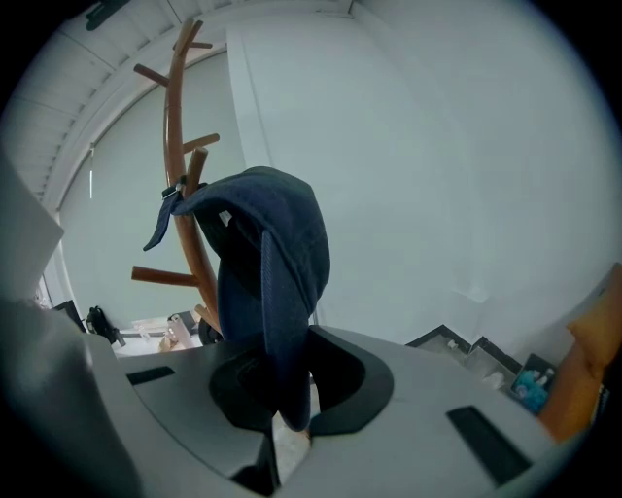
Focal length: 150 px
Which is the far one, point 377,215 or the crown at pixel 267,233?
Point 377,215
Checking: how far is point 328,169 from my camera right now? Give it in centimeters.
54.1 centimeters
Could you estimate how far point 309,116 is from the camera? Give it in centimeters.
48.8 centimeters
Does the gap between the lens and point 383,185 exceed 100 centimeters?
Nope
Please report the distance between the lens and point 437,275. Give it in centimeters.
66.6 centimeters
